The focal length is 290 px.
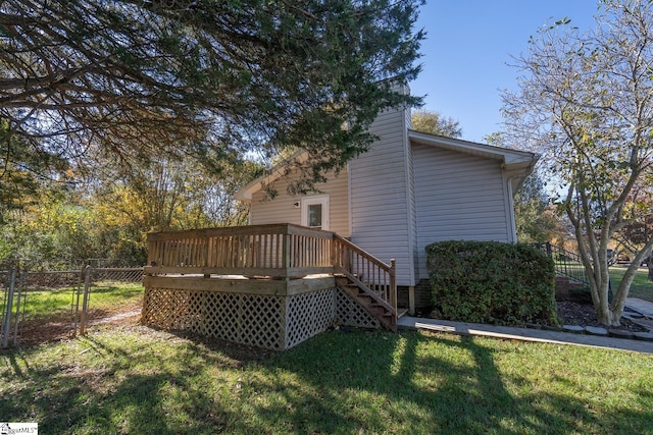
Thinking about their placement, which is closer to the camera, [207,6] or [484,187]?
[207,6]

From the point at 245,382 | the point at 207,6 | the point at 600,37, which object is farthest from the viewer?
the point at 600,37

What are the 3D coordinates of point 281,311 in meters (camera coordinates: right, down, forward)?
(-0.79, 1.63, 4.96)

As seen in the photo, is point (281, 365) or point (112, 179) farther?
point (112, 179)

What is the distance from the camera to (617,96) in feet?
21.1

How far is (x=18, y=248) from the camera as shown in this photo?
1101 centimetres

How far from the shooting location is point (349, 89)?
4.00 m

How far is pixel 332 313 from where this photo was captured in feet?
20.9

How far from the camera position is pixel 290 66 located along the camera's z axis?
12.4 ft

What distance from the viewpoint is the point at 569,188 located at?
6852mm

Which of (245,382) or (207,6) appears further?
(245,382)

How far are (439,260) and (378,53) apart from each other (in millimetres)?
5031

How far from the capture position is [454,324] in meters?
6.26

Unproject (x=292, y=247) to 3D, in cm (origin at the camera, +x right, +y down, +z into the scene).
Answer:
(-63, 54, 525)

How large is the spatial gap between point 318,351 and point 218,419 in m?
2.08

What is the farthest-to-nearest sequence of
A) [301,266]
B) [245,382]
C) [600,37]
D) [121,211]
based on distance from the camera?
[121,211], [600,37], [301,266], [245,382]

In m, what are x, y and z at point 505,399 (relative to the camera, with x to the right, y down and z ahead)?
(2.01, 2.05, 3.21)

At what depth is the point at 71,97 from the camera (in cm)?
465

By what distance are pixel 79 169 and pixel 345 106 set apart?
6120mm

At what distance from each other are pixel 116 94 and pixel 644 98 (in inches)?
392

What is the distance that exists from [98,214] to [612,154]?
65.9 ft

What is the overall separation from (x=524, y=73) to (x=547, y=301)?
5670 mm

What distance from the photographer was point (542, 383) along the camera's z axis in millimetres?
3574
